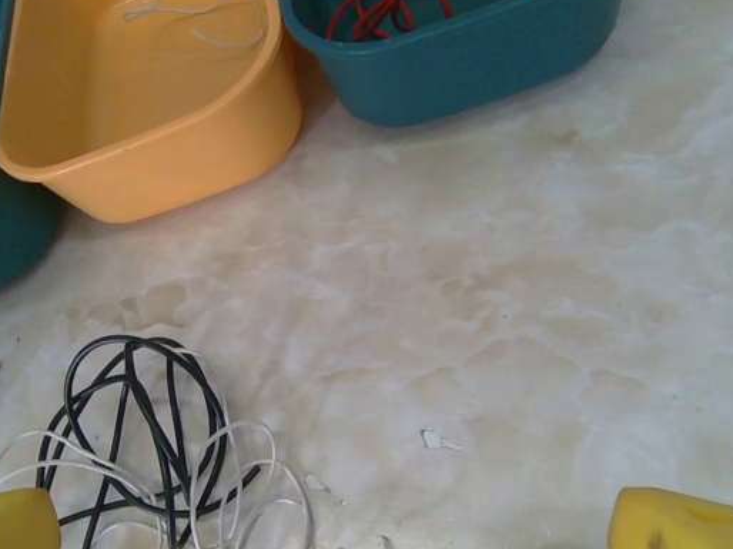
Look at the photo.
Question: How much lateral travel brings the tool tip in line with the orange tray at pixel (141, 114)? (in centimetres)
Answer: left by 12.1 centimetres

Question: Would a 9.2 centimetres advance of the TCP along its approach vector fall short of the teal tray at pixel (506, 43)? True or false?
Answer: true

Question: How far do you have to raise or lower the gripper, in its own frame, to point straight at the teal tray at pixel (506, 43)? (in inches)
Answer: up by 2.7 inches

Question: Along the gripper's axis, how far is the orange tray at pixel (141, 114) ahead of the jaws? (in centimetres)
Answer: about 30.8 centimetres

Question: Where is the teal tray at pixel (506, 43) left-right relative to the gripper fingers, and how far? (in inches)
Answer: right by 2.9 inches

